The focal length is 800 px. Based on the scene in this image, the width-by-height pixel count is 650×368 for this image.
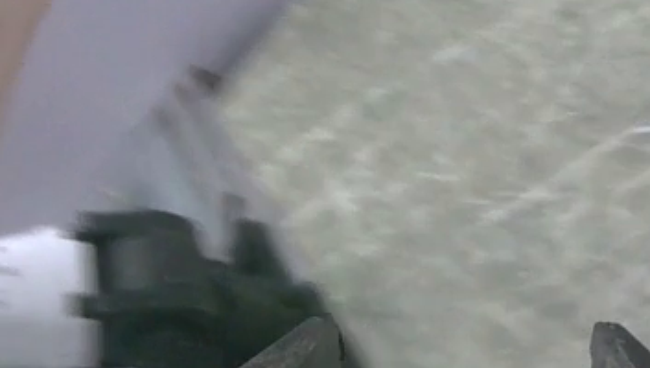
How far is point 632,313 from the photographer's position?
15.10 inches

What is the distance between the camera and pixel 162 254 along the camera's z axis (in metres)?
0.467

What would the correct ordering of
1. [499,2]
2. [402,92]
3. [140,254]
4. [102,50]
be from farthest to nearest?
[102,50] > [402,92] > [499,2] > [140,254]

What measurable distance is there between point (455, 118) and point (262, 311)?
174 millimetres

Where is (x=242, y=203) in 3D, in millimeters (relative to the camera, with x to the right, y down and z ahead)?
(-60, 16, 640)

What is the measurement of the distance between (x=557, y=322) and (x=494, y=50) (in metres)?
0.191

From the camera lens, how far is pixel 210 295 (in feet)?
1.548

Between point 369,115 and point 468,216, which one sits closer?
point 468,216

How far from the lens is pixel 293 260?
580 millimetres

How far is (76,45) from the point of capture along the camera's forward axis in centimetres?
70.6

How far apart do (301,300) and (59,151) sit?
1.034ft

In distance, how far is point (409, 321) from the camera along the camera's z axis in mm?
487

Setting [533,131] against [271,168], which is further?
[271,168]

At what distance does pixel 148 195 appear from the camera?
0.729 meters

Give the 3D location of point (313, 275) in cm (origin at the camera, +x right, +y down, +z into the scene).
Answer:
(-0.6, 6.3, 56.0)

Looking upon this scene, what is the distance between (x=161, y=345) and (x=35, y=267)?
0.241 ft

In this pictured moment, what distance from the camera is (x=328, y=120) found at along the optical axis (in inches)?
23.90

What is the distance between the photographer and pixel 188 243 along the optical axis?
18.98 inches

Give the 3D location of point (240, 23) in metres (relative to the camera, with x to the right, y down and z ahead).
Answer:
(-0.070, -0.141, 0.746)

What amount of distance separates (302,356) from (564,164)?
1.163ft

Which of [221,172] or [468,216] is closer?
[468,216]

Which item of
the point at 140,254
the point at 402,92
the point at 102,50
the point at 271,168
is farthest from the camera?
the point at 102,50

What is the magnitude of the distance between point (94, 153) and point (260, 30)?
18.5 centimetres
